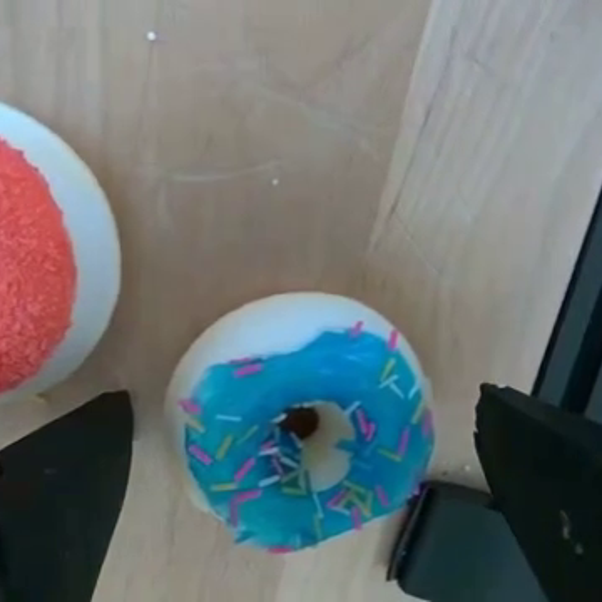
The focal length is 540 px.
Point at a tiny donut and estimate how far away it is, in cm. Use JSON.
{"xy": [301, 418], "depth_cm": 10.3}
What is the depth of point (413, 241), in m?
0.11
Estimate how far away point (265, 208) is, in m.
0.11
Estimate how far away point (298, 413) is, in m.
0.10
